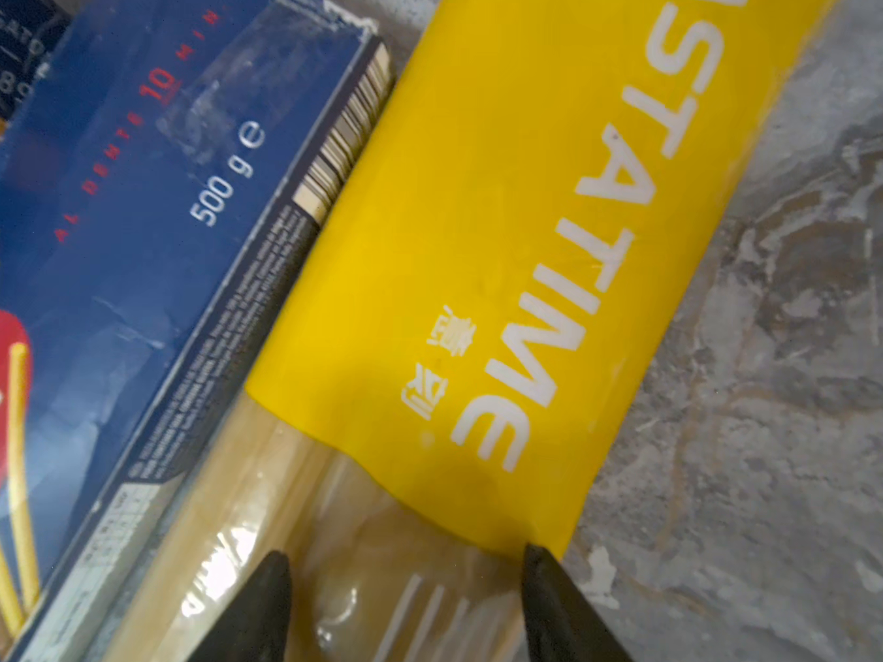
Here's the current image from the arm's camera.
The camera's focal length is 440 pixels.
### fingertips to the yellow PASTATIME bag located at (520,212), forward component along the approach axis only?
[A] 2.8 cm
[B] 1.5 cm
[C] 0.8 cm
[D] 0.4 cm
[A]

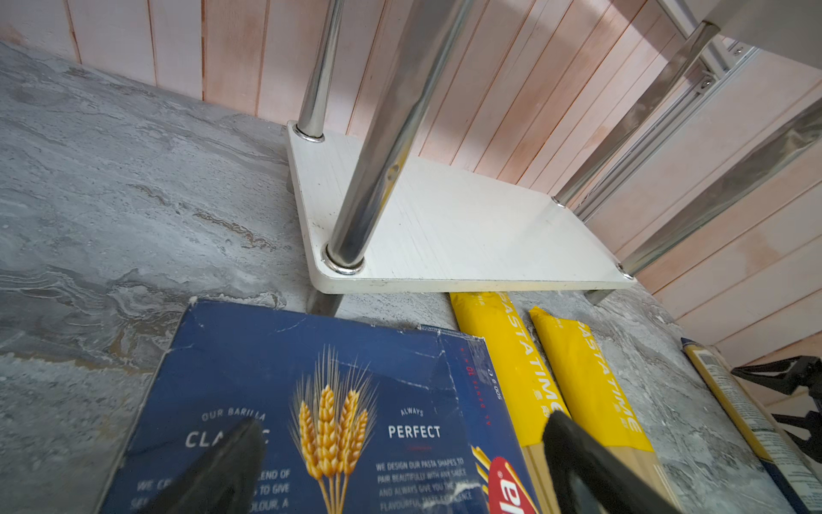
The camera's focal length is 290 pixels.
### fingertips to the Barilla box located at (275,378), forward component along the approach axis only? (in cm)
2.9 cm

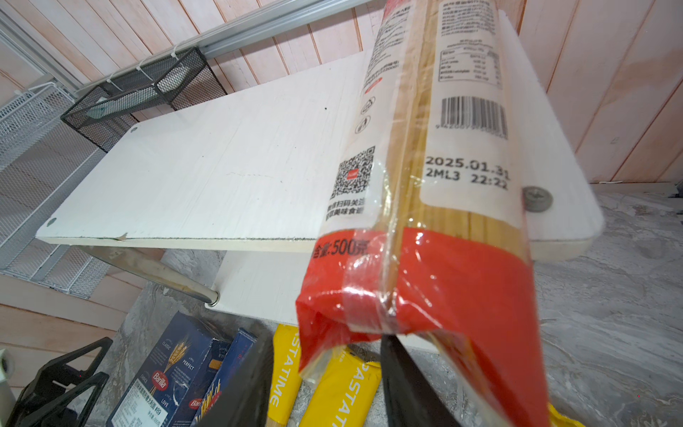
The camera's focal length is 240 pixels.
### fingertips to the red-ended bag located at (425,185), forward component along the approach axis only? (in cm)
1.8 cm

